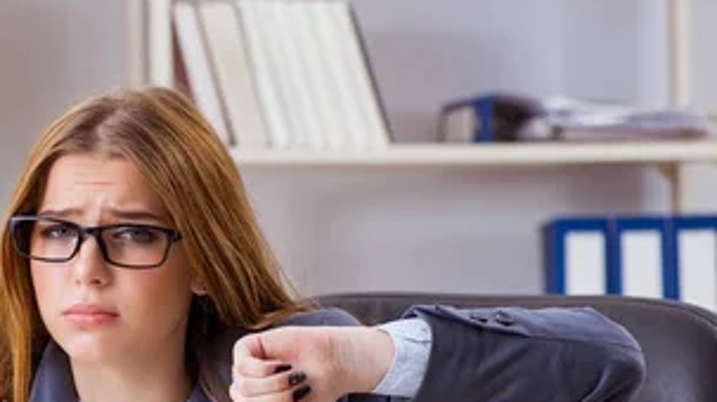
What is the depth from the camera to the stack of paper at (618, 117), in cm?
501.0
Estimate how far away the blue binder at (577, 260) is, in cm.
510.1
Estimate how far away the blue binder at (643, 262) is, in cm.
502.8
